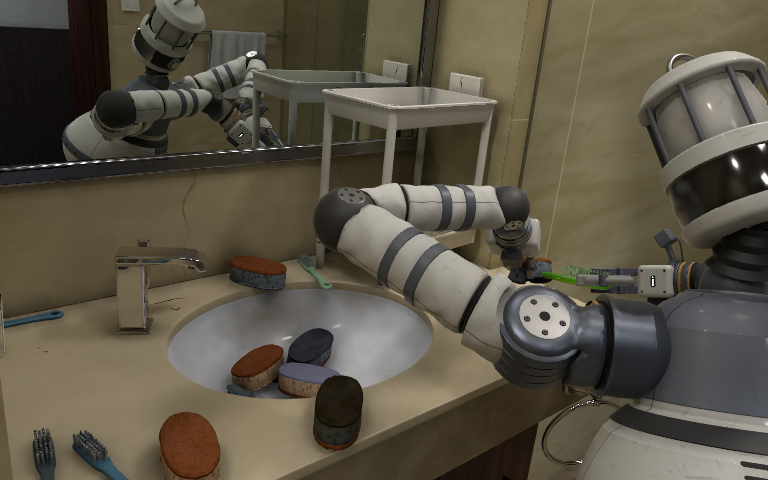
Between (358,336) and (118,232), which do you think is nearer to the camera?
(118,232)

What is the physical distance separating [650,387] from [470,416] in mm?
343

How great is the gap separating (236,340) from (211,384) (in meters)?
0.125

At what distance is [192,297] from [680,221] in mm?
832

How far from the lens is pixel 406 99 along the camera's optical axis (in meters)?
1.419

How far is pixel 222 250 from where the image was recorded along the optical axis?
4.221 ft

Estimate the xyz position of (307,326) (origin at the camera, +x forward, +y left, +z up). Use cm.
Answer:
(131.8, 15.5, -17.5)

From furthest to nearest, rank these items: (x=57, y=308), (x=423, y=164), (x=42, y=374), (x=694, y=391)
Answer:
(x=423, y=164) > (x=57, y=308) > (x=42, y=374) > (x=694, y=391)

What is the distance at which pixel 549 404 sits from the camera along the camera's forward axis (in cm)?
116.5

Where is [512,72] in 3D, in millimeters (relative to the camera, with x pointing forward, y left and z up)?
(1324, -262, 341)

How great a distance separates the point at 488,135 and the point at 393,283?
2.081 feet

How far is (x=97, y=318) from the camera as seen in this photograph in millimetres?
1087

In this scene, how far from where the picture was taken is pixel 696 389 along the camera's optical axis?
69.0 centimetres

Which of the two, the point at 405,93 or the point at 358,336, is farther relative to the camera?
the point at 405,93

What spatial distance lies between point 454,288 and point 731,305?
0.986 ft

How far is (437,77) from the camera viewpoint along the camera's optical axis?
1485 mm

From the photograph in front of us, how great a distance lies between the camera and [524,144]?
139.2cm

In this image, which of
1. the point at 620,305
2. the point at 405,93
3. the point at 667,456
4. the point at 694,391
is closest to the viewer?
the point at 667,456

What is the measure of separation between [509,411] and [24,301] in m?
0.821

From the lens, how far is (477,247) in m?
1.472

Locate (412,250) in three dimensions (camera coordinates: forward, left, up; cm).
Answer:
(80.0, -3.5, -1.3)

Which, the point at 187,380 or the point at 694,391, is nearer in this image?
the point at 694,391

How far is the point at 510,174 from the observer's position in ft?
4.571
